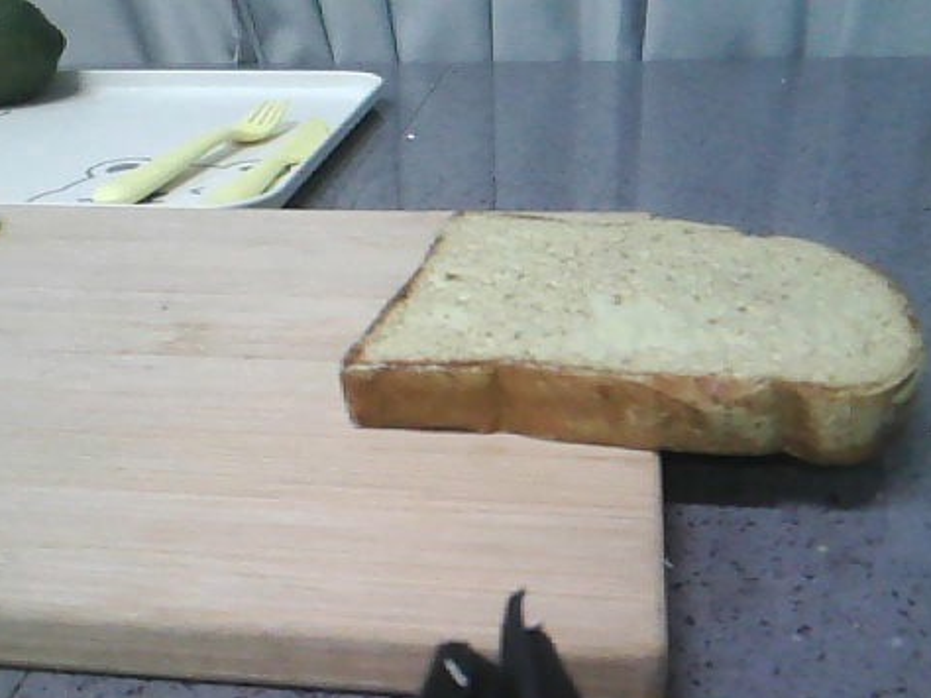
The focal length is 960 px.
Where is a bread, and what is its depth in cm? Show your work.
Pixel: (641, 329)
Opposite edges: (384, 312), (921, 355)
Apparent size = √((921 - 384)² + (355 - 312)²) = 539 px
Physical size ≈ 13.9 cm
Distance from the camera = focal length · physical size / apparent size = 960 · 13.9 / 539 = 24.8 cm
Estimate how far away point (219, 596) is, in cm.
19.6
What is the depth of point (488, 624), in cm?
18.7
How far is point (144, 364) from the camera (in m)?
0.283
